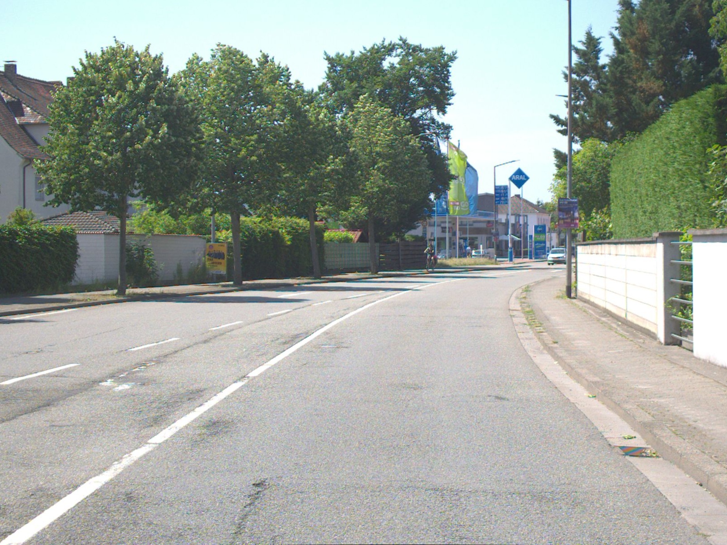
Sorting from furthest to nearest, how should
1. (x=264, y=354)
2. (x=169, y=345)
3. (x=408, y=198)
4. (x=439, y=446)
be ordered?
1. (x=408, y=198)
2. (x=169, y=345)
3. (x=264, y=354)
4. (x=439, y=446)

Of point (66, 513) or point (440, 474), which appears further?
point (440, 474)

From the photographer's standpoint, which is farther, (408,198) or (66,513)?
(408,198)

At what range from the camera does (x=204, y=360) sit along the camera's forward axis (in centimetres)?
2064

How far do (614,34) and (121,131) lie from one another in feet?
86.3

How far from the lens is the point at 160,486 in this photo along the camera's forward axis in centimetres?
986

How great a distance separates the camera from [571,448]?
1174 cm

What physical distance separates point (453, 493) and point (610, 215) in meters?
36.0

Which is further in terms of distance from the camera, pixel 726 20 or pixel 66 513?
pixel 726 20

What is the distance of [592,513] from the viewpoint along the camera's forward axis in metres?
9.04

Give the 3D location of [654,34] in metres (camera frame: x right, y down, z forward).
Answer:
(11.43, -9.33, 61.07)

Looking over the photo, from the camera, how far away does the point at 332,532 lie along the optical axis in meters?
8.25

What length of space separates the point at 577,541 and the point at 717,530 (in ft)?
3.19

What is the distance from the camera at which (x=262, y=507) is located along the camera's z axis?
9.10 metres

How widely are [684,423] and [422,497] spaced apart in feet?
13.2

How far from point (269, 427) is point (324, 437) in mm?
832

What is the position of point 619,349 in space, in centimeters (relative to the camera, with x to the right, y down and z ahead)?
(359, 106, 2176)

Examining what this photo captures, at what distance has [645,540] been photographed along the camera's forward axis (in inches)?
320

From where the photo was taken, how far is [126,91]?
4421 cm

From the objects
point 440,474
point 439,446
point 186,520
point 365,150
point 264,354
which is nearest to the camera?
point 186,520

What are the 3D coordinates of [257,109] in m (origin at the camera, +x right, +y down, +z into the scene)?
(-3.91, -5.98, 57.47)

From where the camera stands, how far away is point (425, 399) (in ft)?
50.7

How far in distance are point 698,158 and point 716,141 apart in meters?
1.82
